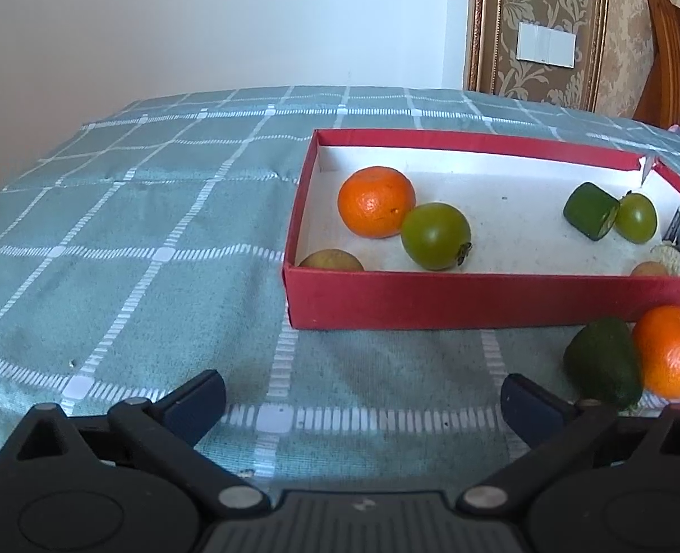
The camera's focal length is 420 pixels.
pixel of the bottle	not found
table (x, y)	(94, 268)
